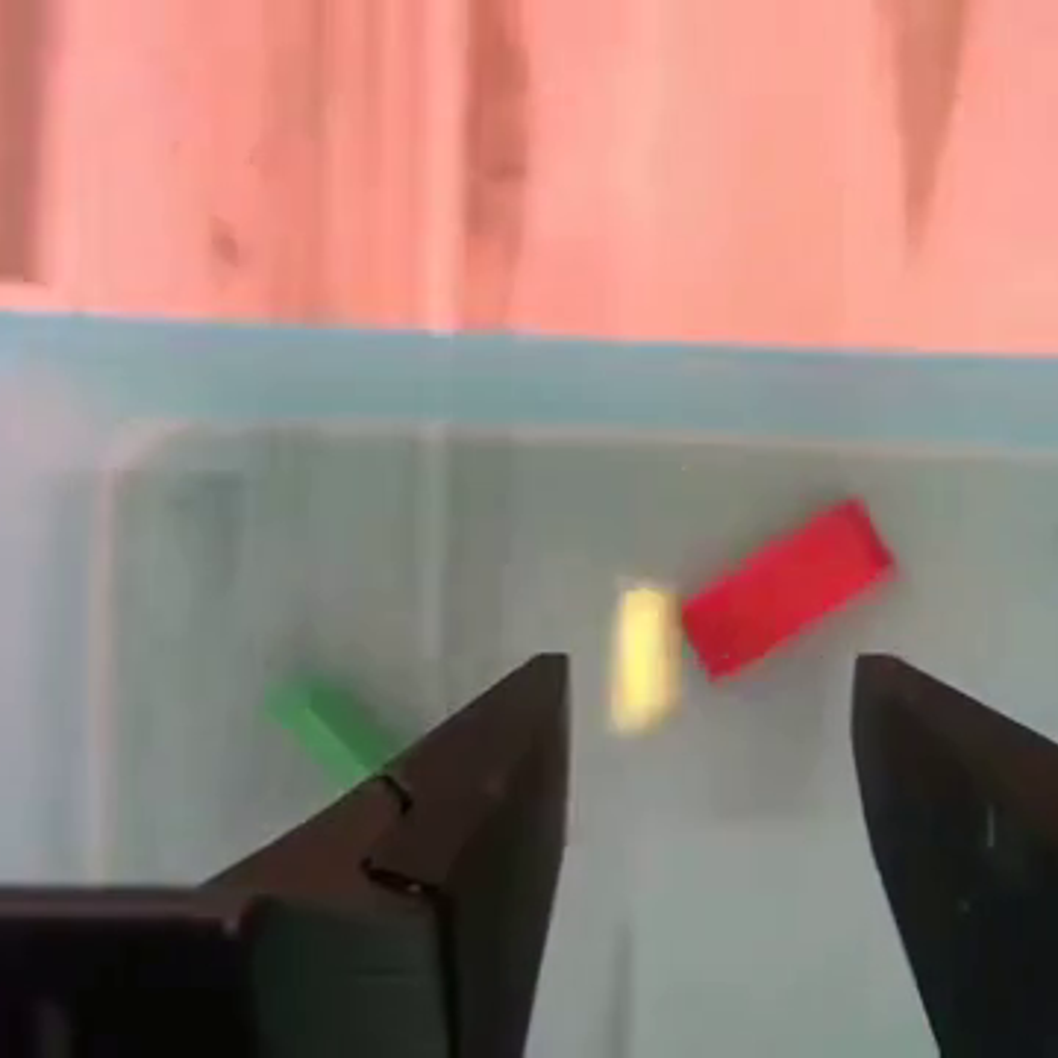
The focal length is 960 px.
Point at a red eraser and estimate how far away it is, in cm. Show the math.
Position in the image: (827, 559)
Opposite edges: (694, 646), (874, 529)
Apparent span = sqrt((874 - 694)**2 + (646 - 529)**2) = 215 px
Real span ~ 4.9 cm
Depth = focal length * real span / apparent span = 960 * 4.9 / 215 = 21.9 cm
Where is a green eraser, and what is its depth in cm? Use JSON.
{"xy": [318, 709], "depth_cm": 20.4}
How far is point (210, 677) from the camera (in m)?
0.208
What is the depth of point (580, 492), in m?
0.216
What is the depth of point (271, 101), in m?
0.211
